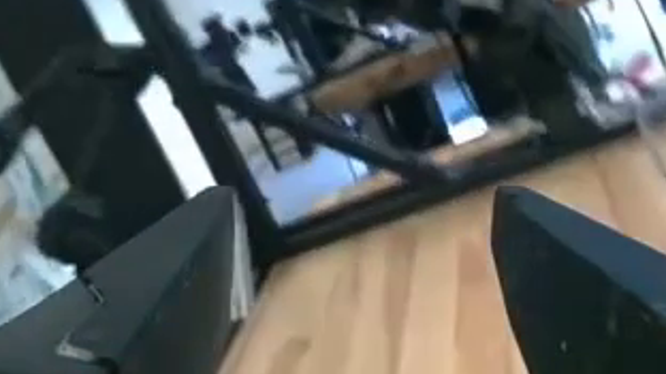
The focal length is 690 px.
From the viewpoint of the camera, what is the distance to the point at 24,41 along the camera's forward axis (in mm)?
3473

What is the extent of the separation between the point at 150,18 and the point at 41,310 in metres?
0.75

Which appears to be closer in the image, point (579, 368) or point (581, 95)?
point (579, 368)

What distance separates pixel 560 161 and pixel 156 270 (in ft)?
2.31

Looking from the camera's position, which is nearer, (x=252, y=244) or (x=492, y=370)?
(x=492, y=370)

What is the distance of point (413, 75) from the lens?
1834mm

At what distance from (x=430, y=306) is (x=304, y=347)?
0.12 meters

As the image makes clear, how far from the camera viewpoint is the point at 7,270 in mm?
3125

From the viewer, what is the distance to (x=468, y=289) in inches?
23.14

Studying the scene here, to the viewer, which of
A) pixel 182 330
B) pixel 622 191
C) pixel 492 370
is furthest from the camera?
pixel 622 191

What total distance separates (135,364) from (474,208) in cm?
68.1

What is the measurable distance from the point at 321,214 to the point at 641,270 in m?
0.78

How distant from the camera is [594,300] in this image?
0.08 metres

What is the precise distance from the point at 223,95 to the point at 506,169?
0.33 metres

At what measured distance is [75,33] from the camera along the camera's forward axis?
11.271ft

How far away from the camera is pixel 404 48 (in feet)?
6.23

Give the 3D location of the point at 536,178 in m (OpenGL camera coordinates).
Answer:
(0.208, 0.010, -0.723)

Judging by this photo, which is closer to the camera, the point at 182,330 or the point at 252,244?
the point at 182,330

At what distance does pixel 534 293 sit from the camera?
0.09m

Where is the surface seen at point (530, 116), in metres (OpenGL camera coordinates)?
(0.209, 0.076, -0.740)

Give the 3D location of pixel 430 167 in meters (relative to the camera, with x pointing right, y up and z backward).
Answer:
(0.107, 0.023, -0.776)

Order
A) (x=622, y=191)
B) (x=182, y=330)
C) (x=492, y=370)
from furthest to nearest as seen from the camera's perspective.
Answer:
(x=622, y=191) > (x=492, y=370) > (x=182, y=330)

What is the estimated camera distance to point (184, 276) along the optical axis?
0.253 ft
